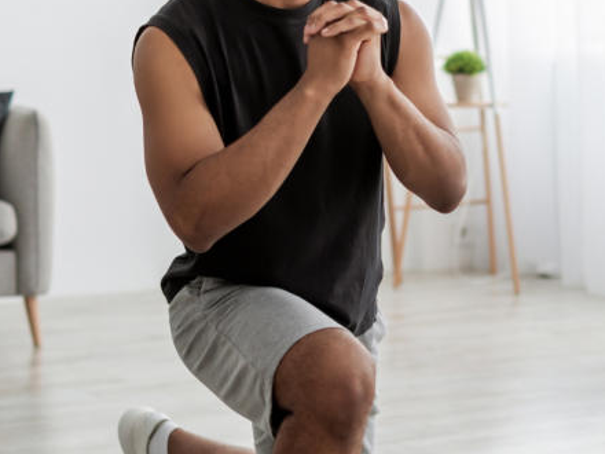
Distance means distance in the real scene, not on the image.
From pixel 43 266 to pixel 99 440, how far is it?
1325mm

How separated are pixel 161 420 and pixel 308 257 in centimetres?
61

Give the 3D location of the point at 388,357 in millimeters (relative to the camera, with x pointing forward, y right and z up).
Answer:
(5590, 239, -362)

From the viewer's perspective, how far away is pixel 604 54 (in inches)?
263

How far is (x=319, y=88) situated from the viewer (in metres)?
2.84

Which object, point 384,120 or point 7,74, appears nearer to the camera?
point 384,120

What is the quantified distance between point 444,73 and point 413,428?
273 cm

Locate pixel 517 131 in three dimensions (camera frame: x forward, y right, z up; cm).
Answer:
(721, 77, 34)

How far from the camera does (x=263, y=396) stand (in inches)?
114

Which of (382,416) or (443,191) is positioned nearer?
(443,191)

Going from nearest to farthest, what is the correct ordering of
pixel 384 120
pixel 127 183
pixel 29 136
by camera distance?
pixel 384 120, pixel 29 136, pixel 127 183

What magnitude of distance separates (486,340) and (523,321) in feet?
1.21

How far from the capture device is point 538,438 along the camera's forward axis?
452 centimetres

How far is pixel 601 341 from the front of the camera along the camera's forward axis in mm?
5770

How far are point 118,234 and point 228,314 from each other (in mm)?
3987

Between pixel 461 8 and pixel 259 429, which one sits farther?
pixel 461 8

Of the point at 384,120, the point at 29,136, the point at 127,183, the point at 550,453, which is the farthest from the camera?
the point at 127,183

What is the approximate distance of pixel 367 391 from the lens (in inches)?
112

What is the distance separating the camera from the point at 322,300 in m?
3.04

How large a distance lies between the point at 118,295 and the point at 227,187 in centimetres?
410

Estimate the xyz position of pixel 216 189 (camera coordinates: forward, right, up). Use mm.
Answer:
(2842, -121, 53)

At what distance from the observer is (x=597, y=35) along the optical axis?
6.70 m

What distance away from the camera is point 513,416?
4.76m
